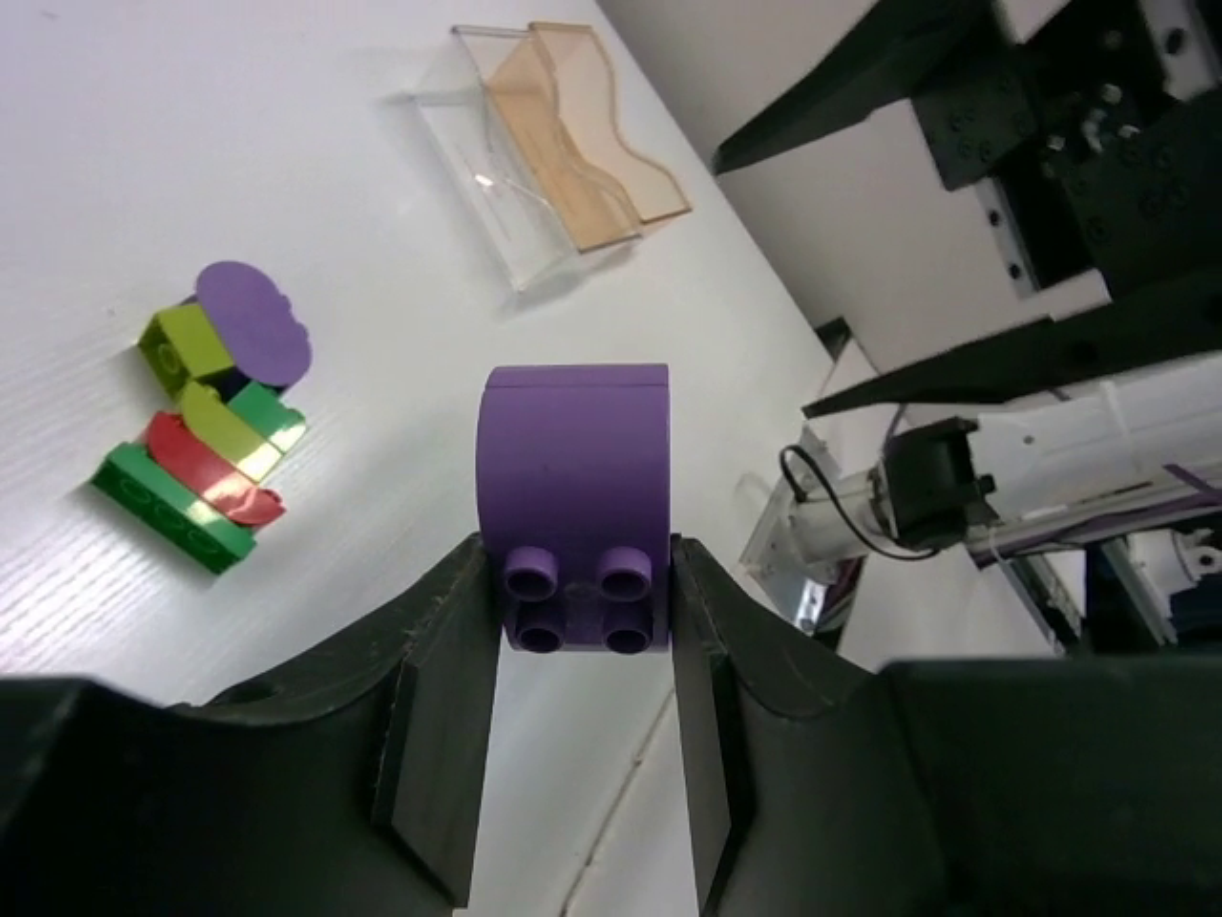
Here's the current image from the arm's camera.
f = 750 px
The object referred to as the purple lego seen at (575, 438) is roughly 0.05 meters long.
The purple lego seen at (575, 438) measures 0.03 meters across.
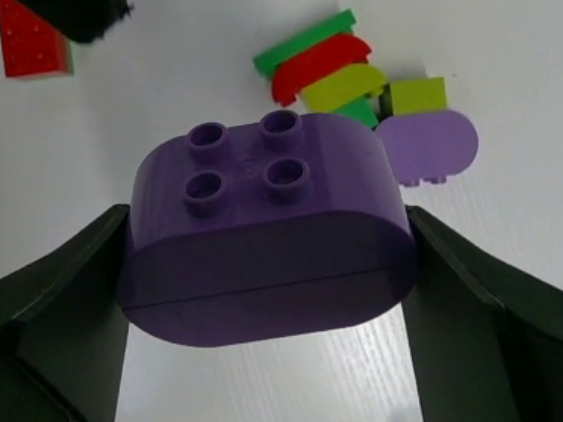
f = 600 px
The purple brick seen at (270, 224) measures 0.06 meters across.
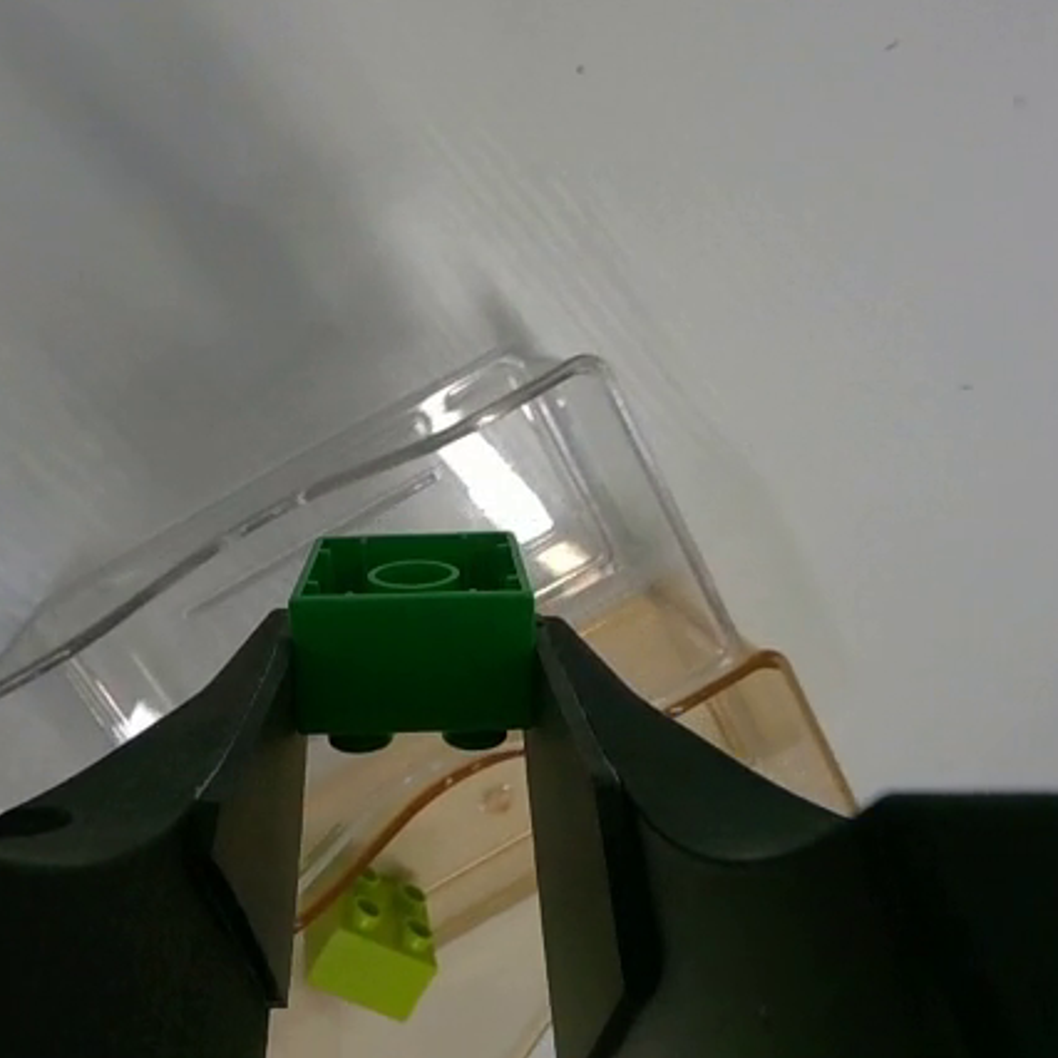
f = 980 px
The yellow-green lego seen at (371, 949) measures 0.03 meters across.
